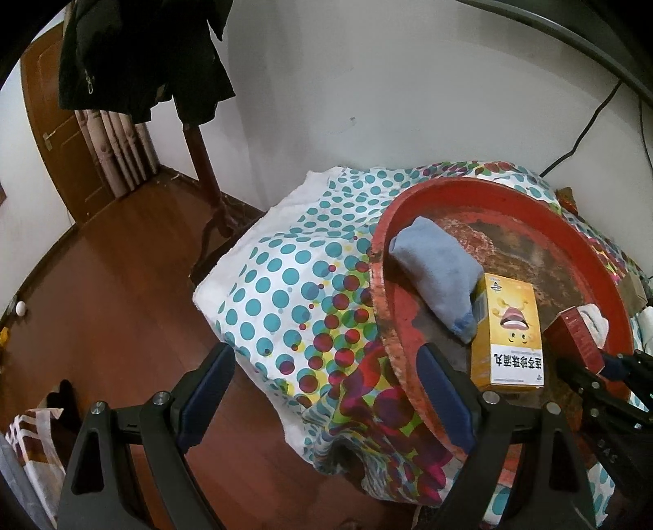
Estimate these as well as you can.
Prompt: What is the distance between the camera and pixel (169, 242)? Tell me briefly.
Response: 1221 mm, roughly.

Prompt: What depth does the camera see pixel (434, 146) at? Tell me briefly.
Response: Somewhere near 449 mm.

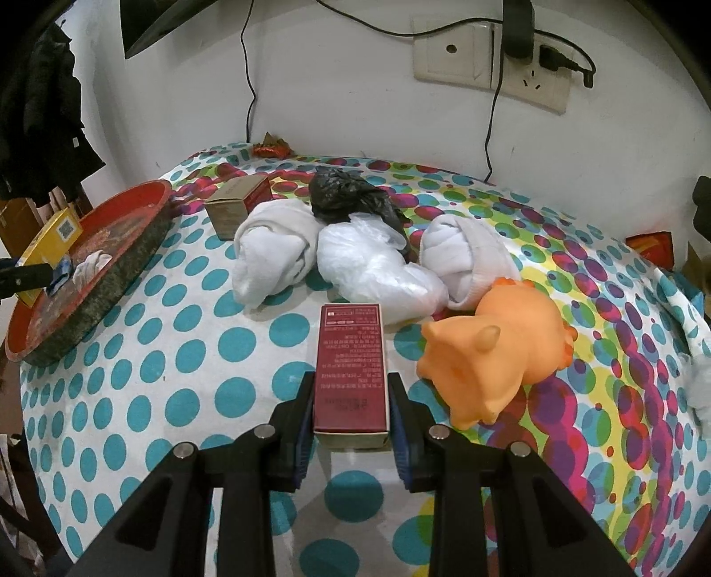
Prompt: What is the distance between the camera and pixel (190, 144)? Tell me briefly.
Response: 459 mm, roughly.

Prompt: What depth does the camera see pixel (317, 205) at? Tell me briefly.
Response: Somewhere near 171 mm.

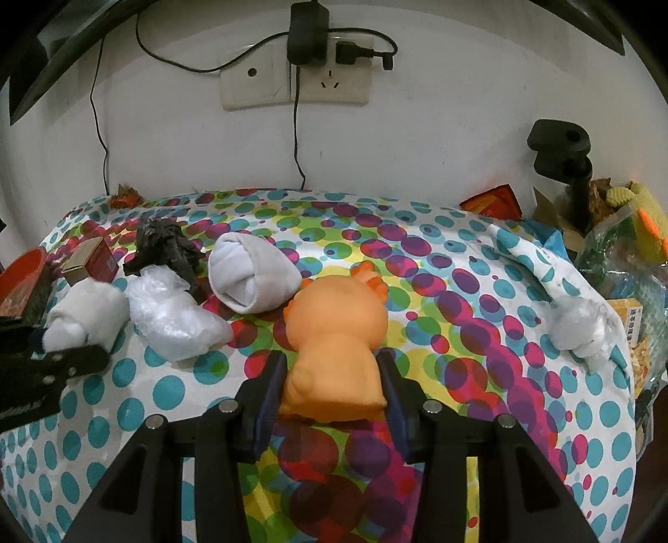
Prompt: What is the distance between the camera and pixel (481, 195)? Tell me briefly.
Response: 272 mm, roughly.

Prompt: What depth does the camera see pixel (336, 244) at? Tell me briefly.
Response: Somewhere near 231 mm.

